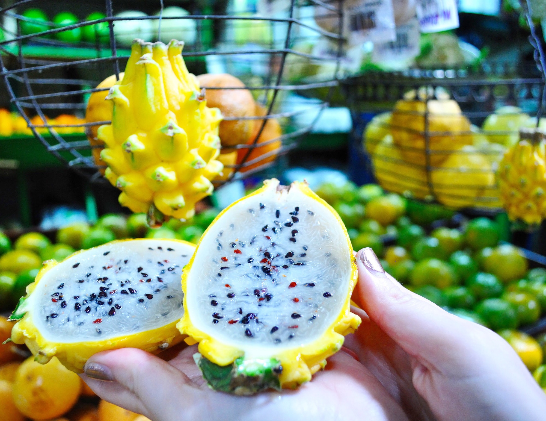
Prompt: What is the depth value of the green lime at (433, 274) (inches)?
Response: 28

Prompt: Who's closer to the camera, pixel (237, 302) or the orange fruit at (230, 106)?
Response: pixel (237, 302)

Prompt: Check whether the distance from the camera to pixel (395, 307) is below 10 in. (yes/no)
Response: No.

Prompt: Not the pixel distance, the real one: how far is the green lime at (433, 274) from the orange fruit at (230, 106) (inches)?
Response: 16

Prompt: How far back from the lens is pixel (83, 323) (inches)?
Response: 15

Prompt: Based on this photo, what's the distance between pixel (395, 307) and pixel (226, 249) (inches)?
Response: 5

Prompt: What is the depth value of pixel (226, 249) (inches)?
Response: 15

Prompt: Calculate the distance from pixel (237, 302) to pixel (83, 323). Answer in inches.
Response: 4

